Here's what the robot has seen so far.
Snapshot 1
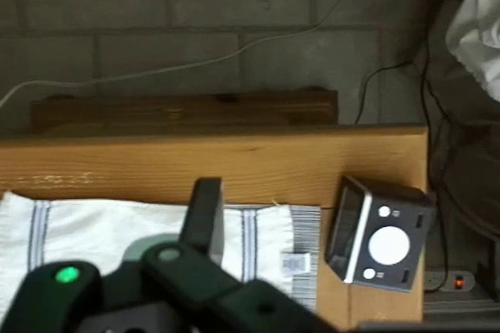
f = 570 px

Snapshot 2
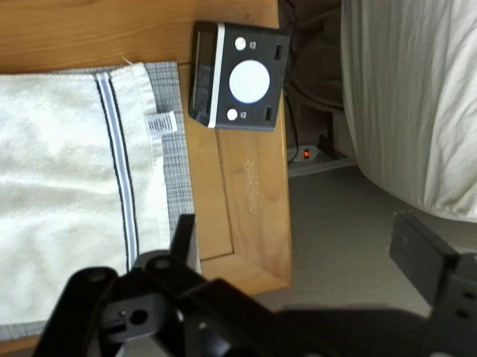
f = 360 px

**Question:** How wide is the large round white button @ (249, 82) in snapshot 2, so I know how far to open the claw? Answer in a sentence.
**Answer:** That'd be about 3.9 centimeters.

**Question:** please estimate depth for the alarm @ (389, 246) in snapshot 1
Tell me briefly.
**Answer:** Maybe 56.2 centimeters.

